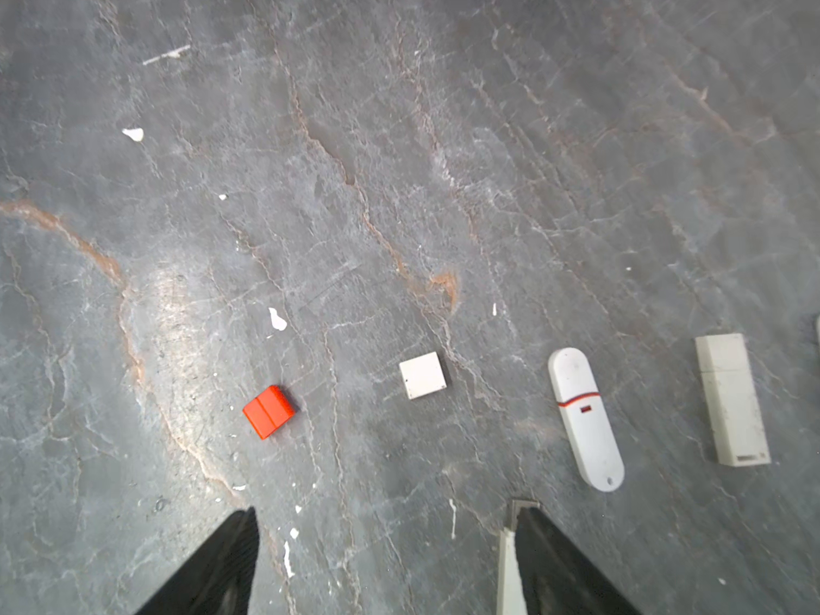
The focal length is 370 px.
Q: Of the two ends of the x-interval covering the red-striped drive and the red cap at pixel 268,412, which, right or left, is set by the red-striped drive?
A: right
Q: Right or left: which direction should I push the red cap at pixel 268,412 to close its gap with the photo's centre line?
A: right
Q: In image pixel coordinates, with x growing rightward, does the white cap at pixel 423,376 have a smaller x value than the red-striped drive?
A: yes
